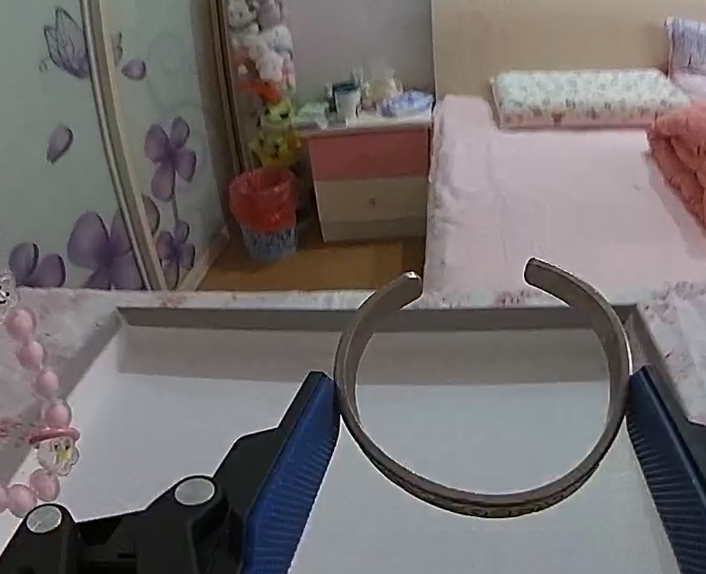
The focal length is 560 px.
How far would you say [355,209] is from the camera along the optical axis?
6.733 ft

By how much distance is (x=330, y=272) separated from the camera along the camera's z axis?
6.417 ft

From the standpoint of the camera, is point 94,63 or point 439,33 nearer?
point 94,63

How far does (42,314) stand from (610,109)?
1650mm

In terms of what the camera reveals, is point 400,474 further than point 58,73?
No

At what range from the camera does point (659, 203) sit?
3.643 ft

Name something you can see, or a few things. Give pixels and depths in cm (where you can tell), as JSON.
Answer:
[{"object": "bracelet", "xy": [0, 419]}, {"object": "silver open cuff bangle", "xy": [485, 485]}, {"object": "tray", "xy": [143, 324], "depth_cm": 35.3}, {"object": "bed", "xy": [575, 212], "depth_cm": 113.3}]

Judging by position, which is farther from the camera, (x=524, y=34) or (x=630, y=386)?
(x=524, y=34)

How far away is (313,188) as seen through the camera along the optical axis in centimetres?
206.7

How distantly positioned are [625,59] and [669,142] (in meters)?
0.804

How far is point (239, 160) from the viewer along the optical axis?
2.361 m

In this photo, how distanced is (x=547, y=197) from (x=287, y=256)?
1.133 meters

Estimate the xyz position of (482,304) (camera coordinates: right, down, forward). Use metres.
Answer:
(0.071, 0.010, 0.302)

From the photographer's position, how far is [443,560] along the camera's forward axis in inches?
8.04

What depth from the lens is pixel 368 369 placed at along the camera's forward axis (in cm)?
31.2

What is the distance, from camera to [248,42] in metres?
1.937

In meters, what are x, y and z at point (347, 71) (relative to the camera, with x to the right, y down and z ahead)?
(-0.048, -0.860, 2.135)

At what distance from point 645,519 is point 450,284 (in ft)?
2.596
